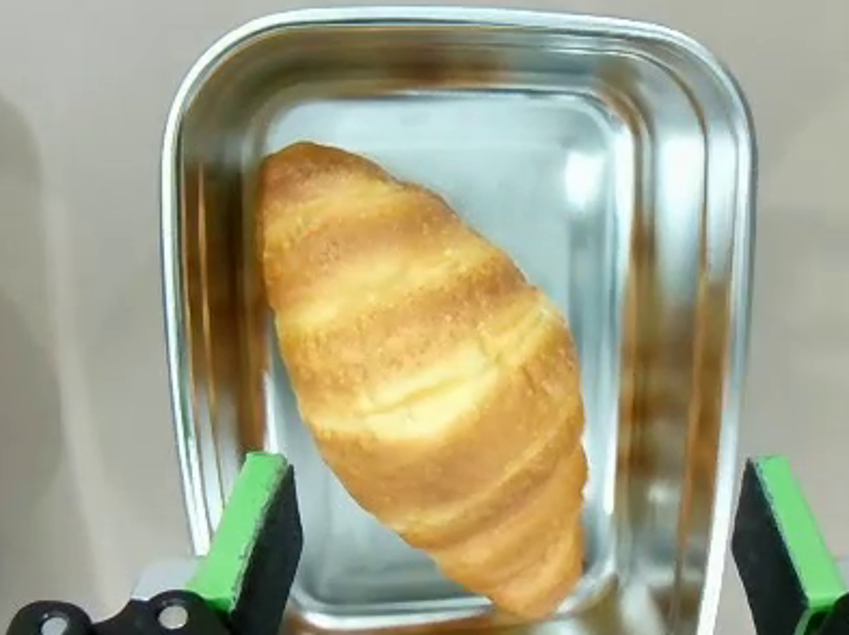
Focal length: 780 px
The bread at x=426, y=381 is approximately seven centimetres in width.
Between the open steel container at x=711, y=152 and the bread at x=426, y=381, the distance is eight centimetres.
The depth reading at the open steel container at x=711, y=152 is eighteen centimetres.
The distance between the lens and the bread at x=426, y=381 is seventeen centimetres.
